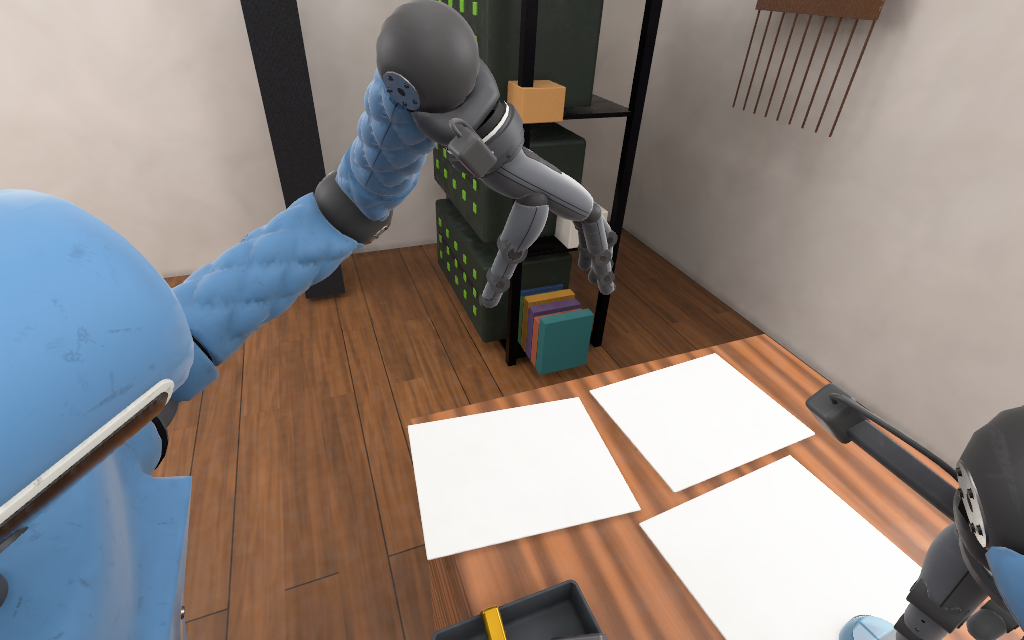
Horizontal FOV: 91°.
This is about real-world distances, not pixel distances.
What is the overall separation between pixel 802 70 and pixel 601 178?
1.336m

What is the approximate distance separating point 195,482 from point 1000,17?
266.4 centimetres

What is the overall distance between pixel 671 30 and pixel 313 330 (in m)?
2.285

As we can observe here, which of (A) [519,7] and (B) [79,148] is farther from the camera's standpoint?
(B) [79,148]

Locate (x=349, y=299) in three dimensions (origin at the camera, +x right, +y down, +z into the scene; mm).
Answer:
(-782, -99, 2419)

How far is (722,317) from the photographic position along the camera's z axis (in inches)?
95.58

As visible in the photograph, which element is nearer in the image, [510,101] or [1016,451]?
[1016,451]

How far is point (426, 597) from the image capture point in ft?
4.200

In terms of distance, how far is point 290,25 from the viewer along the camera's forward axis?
1.788 meters

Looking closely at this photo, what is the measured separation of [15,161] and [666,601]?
9.290 feet

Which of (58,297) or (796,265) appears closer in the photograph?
(58,297)

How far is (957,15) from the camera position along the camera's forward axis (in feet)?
4.813

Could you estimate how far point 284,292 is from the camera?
54.4 cm

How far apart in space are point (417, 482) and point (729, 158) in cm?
224.3

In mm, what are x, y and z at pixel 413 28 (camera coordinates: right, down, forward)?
(-63, -186, 322)

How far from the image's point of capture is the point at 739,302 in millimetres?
2445

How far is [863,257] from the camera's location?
184.6 centimetres

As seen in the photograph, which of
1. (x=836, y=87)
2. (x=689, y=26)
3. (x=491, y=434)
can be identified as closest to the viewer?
(x=491, y=434)

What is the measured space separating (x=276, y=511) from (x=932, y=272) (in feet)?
7.177

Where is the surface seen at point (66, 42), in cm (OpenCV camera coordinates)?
(-170.4, -106.2, 192.4)

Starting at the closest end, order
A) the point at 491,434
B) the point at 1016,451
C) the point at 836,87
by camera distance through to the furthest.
1. the point at 1016,451
2. the point at 491,434
3. the point at 836,87

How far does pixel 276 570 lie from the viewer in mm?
1321

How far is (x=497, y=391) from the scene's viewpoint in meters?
1.927
